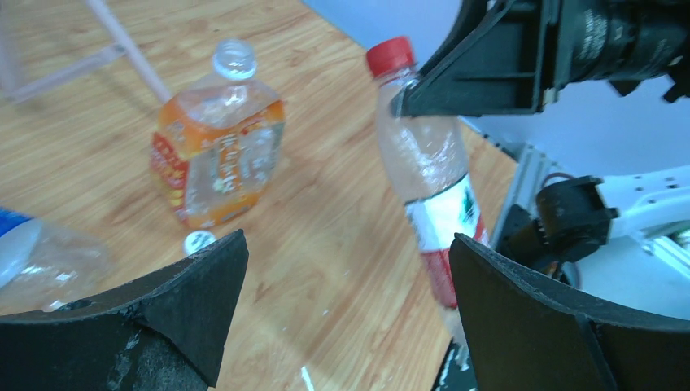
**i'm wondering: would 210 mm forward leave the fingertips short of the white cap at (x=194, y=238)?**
No.

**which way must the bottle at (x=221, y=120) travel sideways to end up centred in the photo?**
Right.

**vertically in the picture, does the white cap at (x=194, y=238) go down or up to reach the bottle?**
Up.

